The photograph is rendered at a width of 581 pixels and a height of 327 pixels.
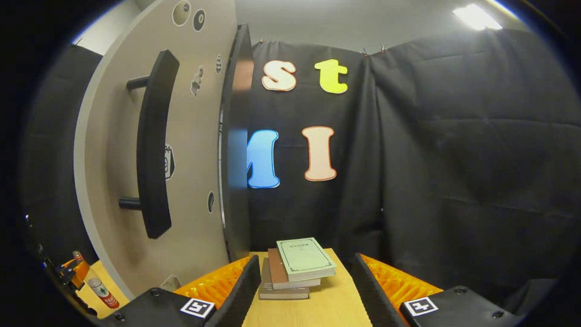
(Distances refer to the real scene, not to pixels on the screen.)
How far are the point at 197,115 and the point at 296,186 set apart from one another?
0.631 metres

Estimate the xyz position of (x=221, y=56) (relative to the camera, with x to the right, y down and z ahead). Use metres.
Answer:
(-0.137, -0.237, 0.301)

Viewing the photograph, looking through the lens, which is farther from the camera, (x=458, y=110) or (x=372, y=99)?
(x=372, y=99)

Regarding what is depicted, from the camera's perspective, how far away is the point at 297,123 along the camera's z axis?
2.749ft

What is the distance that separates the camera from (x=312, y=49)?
2.910ft

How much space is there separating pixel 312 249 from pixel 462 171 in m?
0.622

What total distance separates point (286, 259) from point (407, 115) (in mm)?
796

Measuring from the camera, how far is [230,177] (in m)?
0.392

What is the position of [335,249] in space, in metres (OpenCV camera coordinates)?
(0.220, 0.485, 0.847)

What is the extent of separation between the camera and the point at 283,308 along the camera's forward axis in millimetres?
377

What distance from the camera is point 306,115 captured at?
0.848m

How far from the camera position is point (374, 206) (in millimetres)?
796

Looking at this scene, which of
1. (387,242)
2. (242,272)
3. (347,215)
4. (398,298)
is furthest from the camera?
(347,215)

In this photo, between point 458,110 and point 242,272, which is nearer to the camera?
point 242,272

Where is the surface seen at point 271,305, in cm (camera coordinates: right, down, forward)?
(-6.4, 43.5, 38.6)

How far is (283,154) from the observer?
0.817m

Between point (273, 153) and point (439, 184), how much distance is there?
2.256ft

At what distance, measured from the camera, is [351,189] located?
2.798ft

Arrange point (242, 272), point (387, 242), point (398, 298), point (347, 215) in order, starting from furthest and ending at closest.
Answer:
point (347, 215) > point (387, 242) > point (242, 272) > point (398, 298)

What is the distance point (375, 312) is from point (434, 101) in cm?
82.4

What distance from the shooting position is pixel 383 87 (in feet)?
2.677

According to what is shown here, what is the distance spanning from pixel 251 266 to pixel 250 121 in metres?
0.747

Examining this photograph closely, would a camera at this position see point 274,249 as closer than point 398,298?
No
